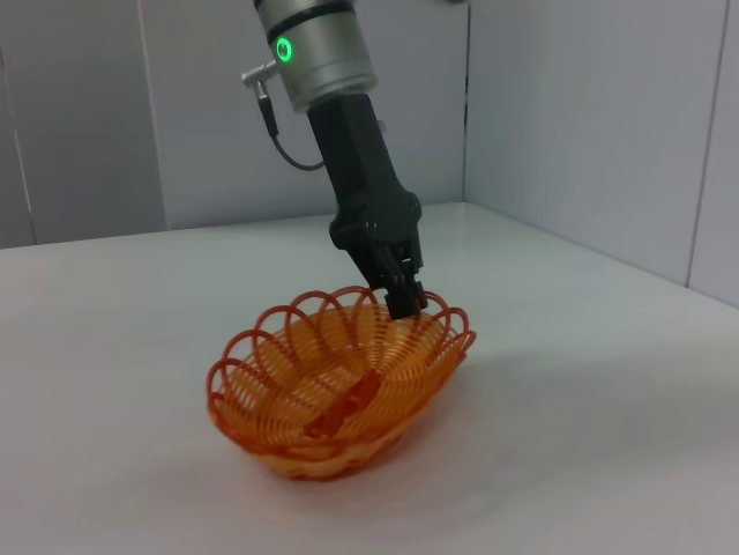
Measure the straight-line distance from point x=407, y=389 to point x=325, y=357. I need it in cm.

Roughly 5.9 cm.

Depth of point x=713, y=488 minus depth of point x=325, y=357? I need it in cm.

Roughly -8.4 cm.

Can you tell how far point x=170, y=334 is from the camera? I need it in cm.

Roughly 54.1 cm.

